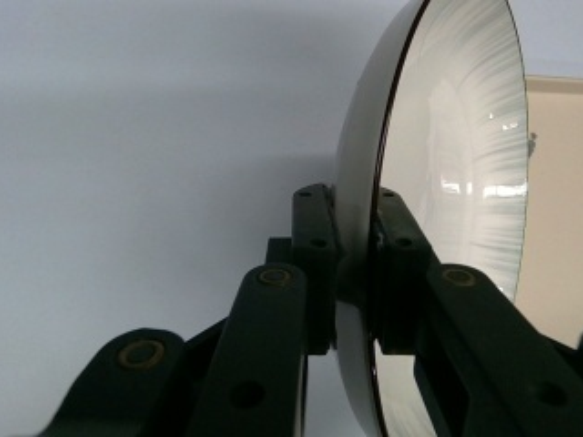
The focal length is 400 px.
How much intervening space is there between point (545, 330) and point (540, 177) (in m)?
0.121

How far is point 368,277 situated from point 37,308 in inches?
7.04

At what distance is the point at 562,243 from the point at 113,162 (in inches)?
12.80

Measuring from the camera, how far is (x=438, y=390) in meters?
0.071

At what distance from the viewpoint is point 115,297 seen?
0.670 feet

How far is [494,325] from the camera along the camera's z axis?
0.199 feet

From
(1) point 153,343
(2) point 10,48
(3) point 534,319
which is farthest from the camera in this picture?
(3) point 534,319

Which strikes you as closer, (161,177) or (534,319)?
(161,177)

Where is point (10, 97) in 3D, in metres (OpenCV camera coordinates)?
(-0.128, -0.055, 0.188)

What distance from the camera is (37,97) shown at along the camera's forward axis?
19.1 centimetres

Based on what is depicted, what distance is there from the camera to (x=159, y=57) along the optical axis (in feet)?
0.676

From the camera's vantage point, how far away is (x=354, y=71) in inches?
9.48

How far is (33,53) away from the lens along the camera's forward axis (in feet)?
0.622

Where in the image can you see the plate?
(450, 164)

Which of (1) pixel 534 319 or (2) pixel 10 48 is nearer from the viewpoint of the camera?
(2) pixel 10 48

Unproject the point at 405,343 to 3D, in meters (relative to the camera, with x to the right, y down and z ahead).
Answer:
(0.025, 0.027, 0.084)

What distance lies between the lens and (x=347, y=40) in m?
0.239

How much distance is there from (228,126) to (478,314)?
0.180m
